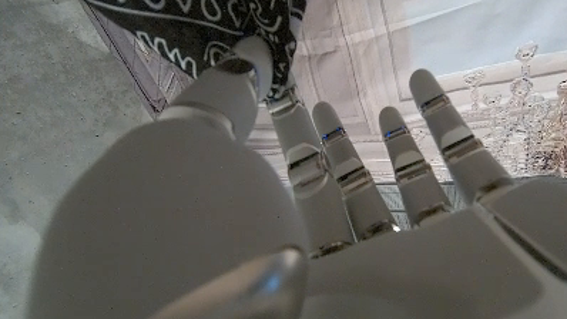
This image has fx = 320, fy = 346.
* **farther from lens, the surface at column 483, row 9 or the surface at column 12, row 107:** surface at column 12, row 107
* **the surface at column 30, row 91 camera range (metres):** 0.656
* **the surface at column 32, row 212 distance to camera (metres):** 0.657
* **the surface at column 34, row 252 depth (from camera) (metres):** 0.659
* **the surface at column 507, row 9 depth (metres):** 0.285
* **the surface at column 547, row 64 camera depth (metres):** 0.301
